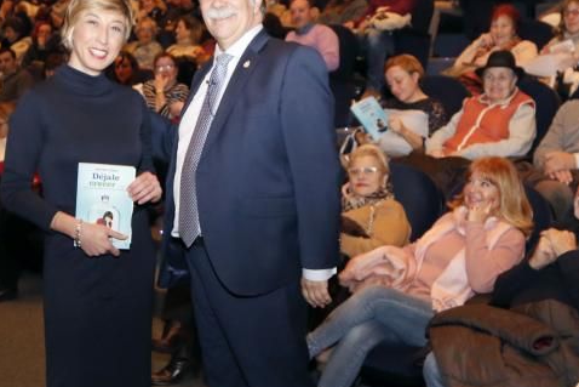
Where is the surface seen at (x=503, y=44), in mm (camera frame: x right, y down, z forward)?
(1251, -870, 4954)

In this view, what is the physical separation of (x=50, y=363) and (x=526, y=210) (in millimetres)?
1591

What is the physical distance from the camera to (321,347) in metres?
2.68

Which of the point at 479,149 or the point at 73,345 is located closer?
the point at 73,345

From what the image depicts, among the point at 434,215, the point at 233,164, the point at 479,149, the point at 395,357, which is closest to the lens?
the point at 233,164

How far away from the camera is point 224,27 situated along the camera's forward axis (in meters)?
1.91

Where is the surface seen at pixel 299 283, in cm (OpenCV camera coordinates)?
(2, 22, 202)

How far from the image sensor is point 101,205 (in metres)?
1.89

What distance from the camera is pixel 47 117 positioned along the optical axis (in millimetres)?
1916

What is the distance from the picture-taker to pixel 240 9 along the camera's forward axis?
1902mm

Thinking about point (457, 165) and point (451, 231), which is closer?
point (451, 231)

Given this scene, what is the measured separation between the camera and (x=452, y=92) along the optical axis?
14.4 feet

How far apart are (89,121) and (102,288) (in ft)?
1.27

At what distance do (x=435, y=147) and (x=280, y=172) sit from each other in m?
2.29

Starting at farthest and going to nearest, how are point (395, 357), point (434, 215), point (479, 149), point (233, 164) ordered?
point (479, 149) > point (434, 215) > point (395, 357) > point (233, 164)

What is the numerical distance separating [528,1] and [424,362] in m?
4.81

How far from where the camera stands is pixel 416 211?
3.16 m

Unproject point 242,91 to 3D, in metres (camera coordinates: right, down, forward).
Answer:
(-0.10, -0.23, 1.89)

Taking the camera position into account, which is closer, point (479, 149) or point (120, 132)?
point (120, 132)

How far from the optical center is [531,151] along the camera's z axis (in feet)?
12.9

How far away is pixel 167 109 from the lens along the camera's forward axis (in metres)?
4.44

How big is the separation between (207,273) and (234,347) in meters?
0.19

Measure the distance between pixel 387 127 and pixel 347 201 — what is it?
0.81 metres
